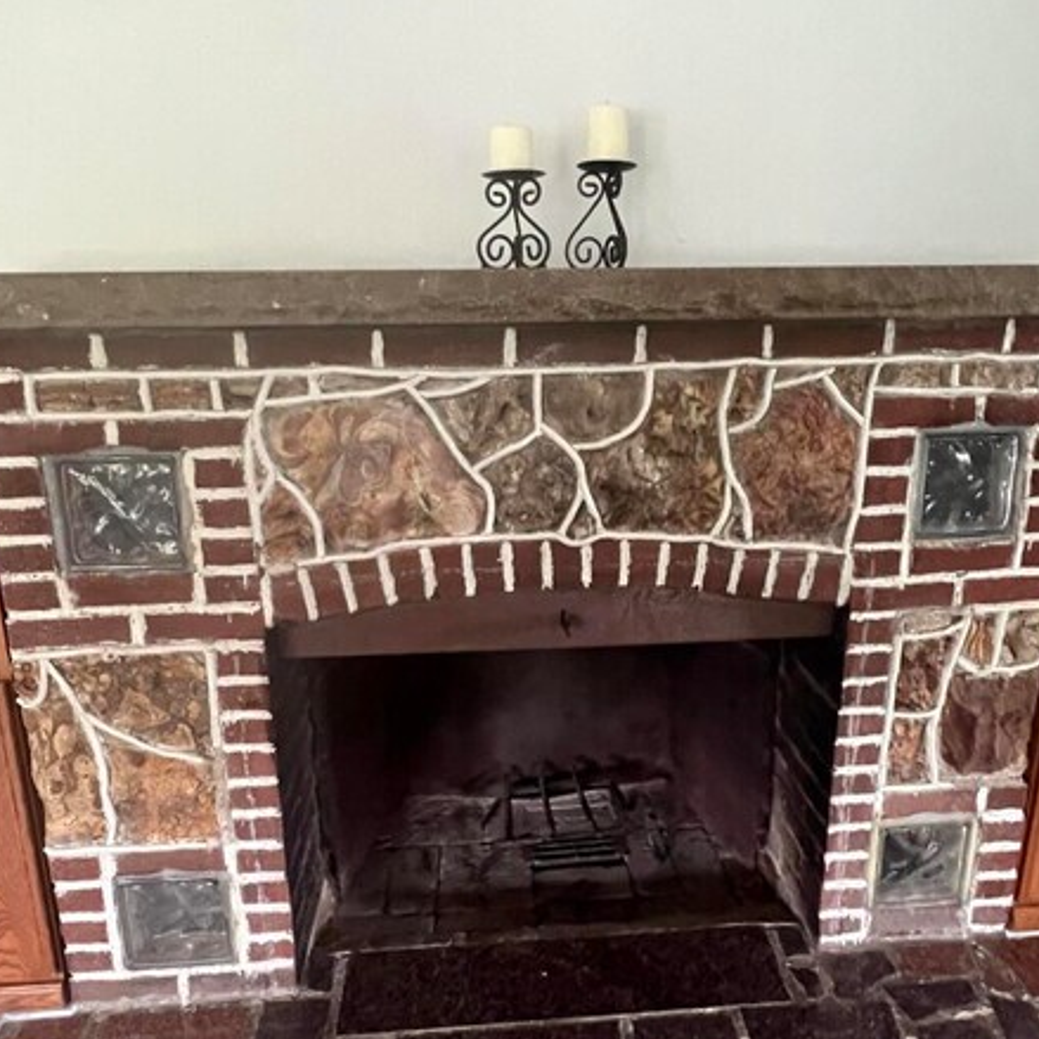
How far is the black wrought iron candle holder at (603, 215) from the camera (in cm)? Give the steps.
Endpoints: (602, 159), (594, 270)
True size ≈ 20.3 cm
Apparent size = √((602 - 594)² + (270 - 159)²) = 111 px
Focal length ≈ 950 px
Distance from the camera = focal length · true size / apparent size = 950 · 20.3 / 111 = 173.7 cm
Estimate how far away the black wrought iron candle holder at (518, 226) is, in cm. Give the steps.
Endpoints: (513, 169), (513, 271)
True size ≈ 18.6 cm
Apparent size = 271 - 169 = 102 px
Distance from the camera = focal length · true size / apparent size = 950 · 18.6 / 102 = 173.2 cm
